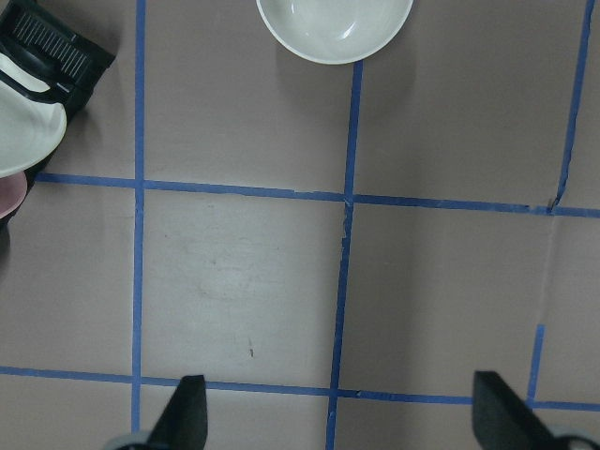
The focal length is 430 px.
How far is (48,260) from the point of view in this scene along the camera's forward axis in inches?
20.10

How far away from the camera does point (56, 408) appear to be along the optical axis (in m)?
0.54

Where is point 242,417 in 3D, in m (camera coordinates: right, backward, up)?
(-0.074, -0.536, -0.236)

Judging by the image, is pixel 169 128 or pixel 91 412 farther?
pixel 91 412

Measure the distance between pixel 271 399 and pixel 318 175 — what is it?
27.9 centimetres

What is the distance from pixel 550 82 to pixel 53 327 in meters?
0.64

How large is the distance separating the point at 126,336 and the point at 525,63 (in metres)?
0.56

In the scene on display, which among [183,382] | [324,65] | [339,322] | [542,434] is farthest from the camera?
[339,322]

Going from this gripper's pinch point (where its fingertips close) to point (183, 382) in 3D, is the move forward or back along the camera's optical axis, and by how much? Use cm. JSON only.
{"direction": "back", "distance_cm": 2.2}

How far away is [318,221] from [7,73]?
1.207 feet

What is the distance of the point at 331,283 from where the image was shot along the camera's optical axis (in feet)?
1.68

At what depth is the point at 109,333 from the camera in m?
0.52

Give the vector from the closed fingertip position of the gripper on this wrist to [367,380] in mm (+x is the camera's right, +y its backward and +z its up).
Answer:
(67, -369, -129)

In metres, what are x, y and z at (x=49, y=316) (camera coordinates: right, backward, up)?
(-0.303, -0.520, -0.107)

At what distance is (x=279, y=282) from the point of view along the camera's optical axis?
0.51 metres

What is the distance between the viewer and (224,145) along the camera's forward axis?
0.49m

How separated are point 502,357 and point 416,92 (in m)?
0.33

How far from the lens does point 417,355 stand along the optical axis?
1.722 feet

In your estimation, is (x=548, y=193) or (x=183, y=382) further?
(x=548, y=193)

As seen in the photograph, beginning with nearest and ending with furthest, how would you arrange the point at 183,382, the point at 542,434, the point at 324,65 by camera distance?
1. the point at 542,434
2. the point at 183,382
3. the point at 324,65

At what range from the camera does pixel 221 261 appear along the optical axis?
0.51 meters

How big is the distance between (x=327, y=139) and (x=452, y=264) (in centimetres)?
20.6

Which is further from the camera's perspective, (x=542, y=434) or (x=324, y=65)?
(x=324, y=65)

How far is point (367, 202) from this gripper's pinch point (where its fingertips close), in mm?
355

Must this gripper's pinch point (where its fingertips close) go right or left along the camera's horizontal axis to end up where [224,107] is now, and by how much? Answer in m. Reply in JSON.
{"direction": "left", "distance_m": 0.099}

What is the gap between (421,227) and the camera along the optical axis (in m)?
0.50

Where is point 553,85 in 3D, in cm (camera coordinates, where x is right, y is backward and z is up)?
(27.8, -48.1, 15.6)
